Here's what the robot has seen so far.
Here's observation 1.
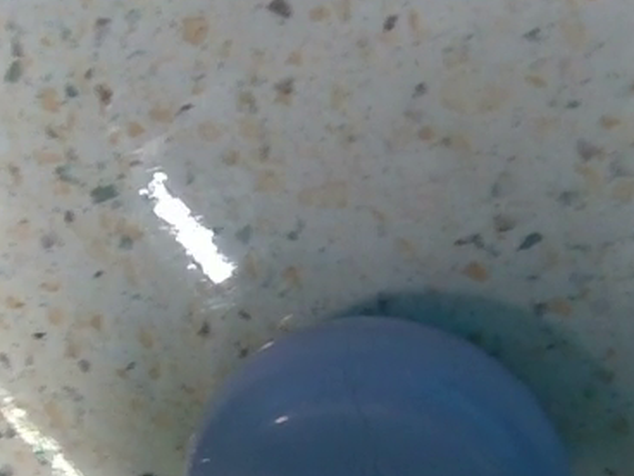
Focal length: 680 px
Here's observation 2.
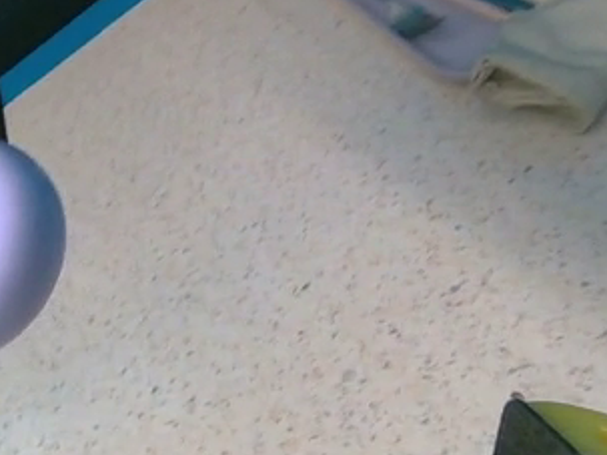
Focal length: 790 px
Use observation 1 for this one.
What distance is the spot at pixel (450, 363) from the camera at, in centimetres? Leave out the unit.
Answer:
7.5
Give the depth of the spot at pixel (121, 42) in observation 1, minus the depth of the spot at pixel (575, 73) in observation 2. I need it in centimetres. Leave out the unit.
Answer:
-35.1
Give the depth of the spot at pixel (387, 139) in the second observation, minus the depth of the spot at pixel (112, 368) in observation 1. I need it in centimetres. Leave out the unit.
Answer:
40.5
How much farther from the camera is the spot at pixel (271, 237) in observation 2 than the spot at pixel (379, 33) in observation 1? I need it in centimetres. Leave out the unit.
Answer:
41.0
